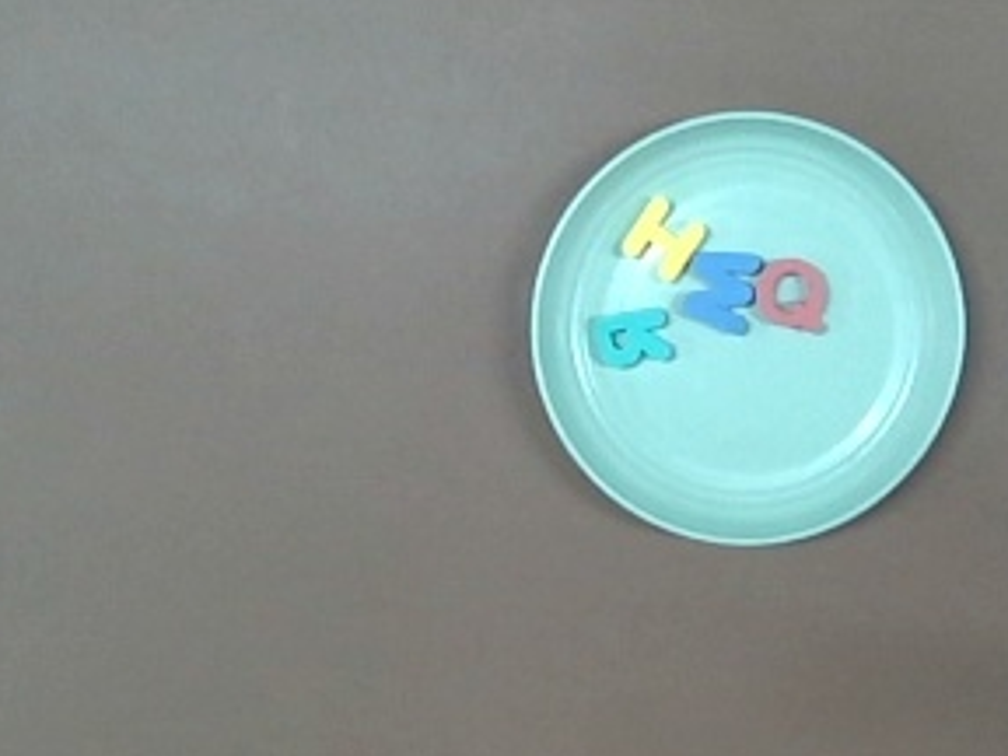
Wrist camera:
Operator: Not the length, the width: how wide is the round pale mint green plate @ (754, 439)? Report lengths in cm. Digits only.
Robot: 19.9
